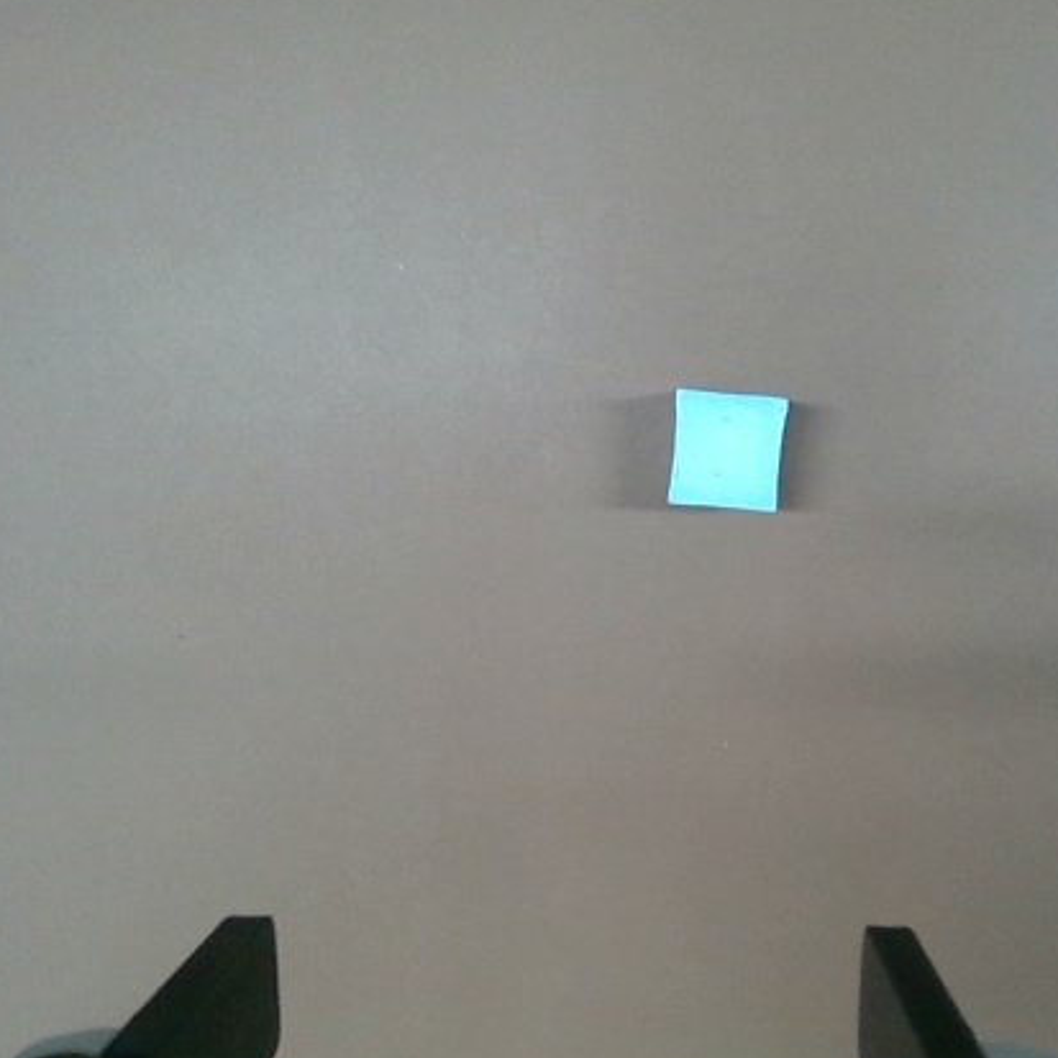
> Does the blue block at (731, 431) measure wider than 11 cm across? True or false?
false
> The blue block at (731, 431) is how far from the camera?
54.1 cm
